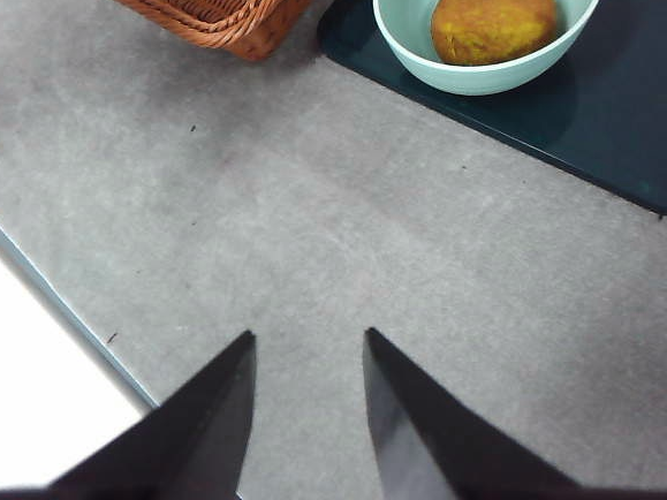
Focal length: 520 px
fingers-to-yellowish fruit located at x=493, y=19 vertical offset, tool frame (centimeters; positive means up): 7.2
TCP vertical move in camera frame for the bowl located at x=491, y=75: up
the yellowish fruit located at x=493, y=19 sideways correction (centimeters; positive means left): -10.1
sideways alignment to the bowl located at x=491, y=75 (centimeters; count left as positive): -9.5
